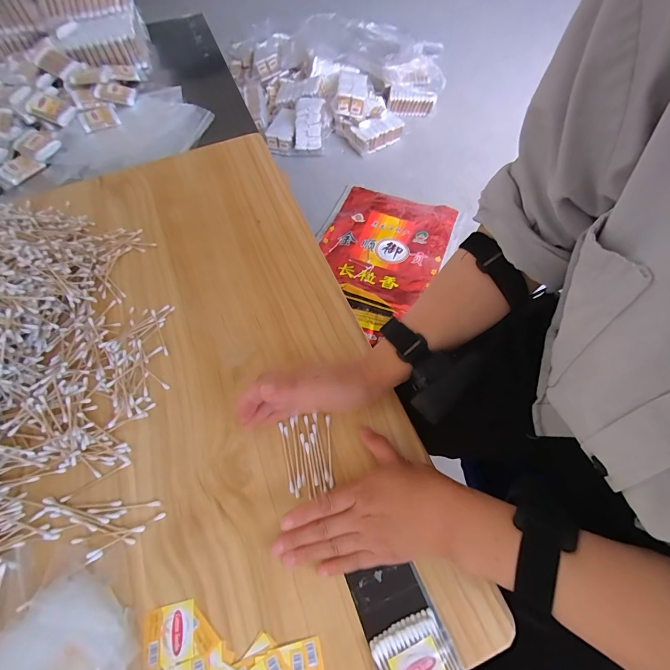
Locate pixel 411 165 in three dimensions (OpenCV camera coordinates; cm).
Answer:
(31.7, -69.9, 135.9)

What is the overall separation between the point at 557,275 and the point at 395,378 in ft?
0.52

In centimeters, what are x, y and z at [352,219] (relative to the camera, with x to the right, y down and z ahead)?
(6.5, -42.2, 120.9)

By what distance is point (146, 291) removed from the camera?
45.6 centimetres

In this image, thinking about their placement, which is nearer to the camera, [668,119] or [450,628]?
[668,119]

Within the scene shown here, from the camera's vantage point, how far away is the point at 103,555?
308 millimetres

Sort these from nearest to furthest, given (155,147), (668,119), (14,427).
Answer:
(668,119), (14,427), (155,147)

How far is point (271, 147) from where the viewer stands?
1.41 m

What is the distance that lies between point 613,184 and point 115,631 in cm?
48.3

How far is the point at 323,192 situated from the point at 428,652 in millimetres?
1311

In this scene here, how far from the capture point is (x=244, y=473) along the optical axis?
0.34 m

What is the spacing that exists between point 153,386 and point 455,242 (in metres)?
1.07

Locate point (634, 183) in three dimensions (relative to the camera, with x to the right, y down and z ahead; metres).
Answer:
(0.152, -0.077, 0.167)

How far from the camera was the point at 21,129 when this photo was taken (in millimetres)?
740

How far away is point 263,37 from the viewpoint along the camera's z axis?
1830 mm

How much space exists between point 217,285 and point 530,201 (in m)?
0.38

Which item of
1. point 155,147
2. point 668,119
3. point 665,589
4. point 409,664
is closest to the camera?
point 668,119

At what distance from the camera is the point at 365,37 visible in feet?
5.39

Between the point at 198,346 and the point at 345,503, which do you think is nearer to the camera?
the point at 345,503

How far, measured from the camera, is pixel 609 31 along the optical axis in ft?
0.56

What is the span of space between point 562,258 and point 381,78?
167.1cm

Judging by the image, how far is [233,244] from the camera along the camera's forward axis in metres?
0.50

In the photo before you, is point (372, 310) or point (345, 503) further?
point (372, 310)
